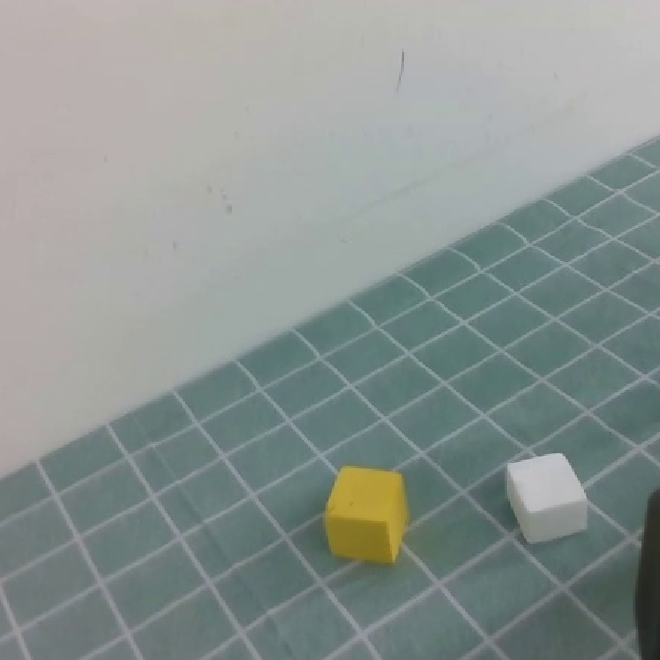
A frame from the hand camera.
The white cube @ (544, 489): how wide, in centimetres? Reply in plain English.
About 3.7 cm.
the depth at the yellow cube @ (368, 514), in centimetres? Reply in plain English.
The yellow cube @ (368, 514) sits about 48.0 cm away.
